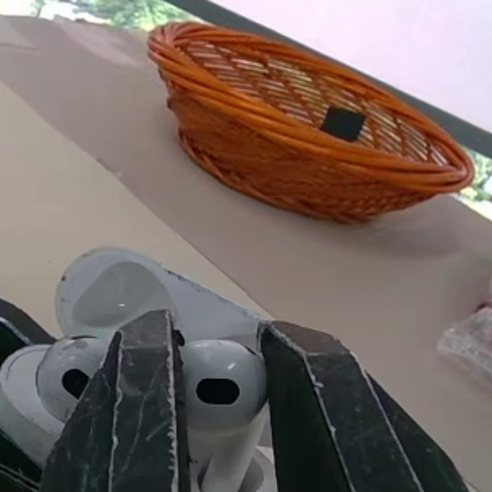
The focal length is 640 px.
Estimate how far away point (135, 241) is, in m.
0.344
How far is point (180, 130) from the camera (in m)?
0.478
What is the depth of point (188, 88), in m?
0.412
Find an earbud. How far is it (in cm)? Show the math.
Location: (67, 369)
Endpoints: (44, 406), (87, 336)
Size in the image = √((87 − 44)² + (406 − 336)²) = 82 px
Real size ≈ 1.3 cm
Depth = focal length × real size ÷ size in the image = 640 × 1.3 ÷ 82 = 10.1 cm
